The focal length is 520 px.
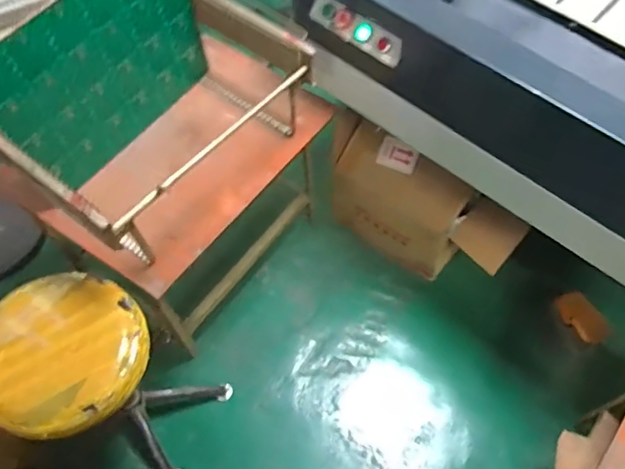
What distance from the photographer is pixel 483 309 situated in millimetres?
1551

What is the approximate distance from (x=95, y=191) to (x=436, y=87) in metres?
0.777

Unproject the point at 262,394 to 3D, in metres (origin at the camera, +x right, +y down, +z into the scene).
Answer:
(-0.139, 0.464, 1.458)

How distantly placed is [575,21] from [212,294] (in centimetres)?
108.3

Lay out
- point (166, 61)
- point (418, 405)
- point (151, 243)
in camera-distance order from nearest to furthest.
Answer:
point (151, 243), point (166, 61), point (418, 405)

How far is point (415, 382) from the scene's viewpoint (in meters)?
1.461

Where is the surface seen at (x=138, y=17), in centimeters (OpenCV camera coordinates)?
(-34.5, -42.9, 116.9)

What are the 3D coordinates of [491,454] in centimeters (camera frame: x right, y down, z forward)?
(50.6, 62.3, 135.3)

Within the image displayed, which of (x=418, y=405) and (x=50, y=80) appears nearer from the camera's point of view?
(x=50, y=80)

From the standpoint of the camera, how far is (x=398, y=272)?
5.501 ft

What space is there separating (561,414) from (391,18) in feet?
3.734

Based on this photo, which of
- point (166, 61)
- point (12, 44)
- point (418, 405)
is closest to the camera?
point (12, 44)

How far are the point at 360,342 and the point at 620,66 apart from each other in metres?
0.958

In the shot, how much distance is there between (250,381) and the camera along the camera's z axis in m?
1.480

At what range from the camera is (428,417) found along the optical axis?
55.20 inches

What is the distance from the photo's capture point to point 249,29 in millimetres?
1182

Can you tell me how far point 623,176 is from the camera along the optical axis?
2.975 ft

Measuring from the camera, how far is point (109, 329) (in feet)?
3.376

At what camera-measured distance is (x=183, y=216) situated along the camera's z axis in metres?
1.164

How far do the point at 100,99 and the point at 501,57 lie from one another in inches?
31.63

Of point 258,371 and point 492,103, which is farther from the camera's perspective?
point 258,371

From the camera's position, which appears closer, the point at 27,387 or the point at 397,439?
the point at 27,387

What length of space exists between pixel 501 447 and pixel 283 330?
71.8 cm
